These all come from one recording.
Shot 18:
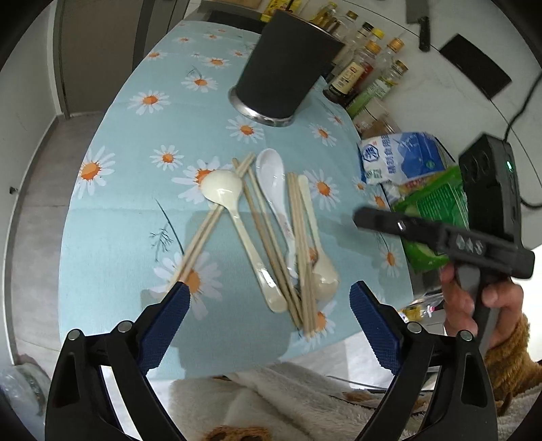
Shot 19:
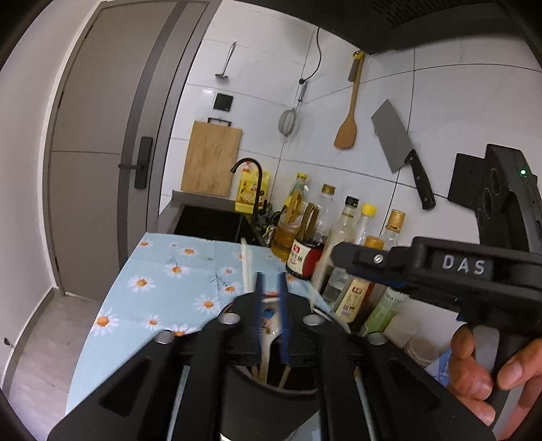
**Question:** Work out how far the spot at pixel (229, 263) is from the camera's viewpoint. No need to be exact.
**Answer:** It's roughly 55 cm from the lens.

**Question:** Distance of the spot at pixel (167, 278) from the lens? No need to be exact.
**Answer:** Roughly 40 cm.

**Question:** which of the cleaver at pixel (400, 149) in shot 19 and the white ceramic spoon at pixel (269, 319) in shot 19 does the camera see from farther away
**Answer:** The cleaver sits farther back.

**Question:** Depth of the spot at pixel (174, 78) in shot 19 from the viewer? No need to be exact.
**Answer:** 80 cm.

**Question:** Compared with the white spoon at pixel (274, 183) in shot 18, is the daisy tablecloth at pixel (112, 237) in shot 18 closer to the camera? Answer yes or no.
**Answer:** Yes

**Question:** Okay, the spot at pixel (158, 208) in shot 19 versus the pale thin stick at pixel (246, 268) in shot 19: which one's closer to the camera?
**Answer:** The pale thin stick at pixel (246, 268) in shot 19 is the nearer one.

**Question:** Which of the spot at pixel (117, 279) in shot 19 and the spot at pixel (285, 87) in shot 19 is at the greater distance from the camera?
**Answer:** Probably the spot at pixel (285, 87) in shot 19.

